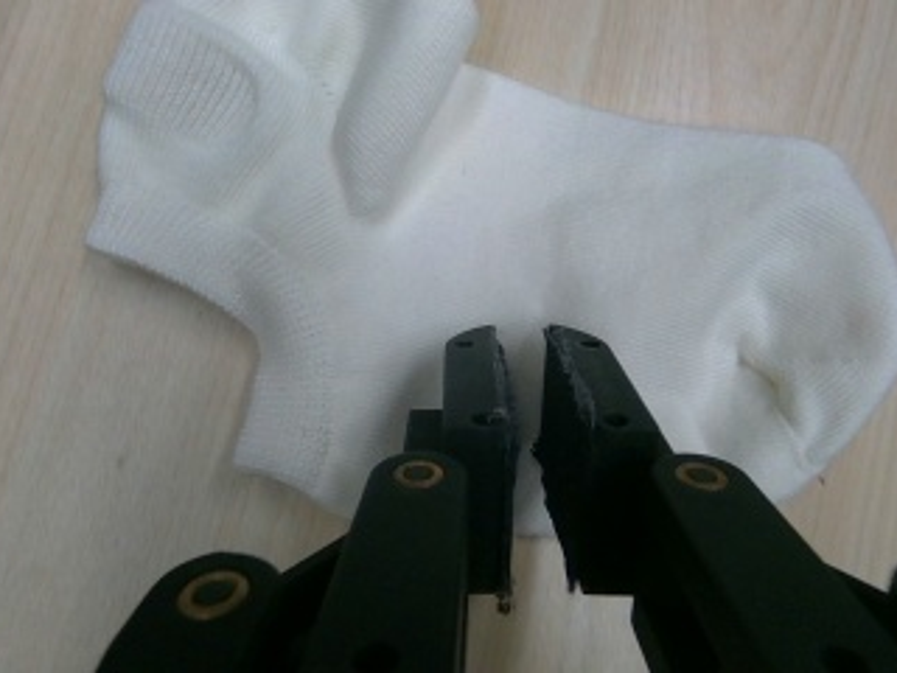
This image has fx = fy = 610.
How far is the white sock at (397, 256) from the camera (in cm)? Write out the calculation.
True size ≈ 15.0 cm
Edges: (116, 256), (892, 256)
Size in pixels = 892 - 116 = 776 px
Distance from the camera = focal length * true size / size in pixels = 610 * 15.0 / 776 = 11.8 cm
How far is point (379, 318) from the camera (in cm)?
11.4
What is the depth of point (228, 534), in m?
0.107
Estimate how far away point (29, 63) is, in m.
0.110
